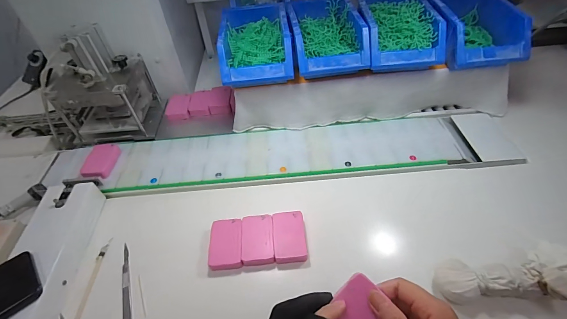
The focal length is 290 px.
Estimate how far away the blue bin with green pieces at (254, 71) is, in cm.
54.4
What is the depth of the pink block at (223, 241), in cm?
43.1
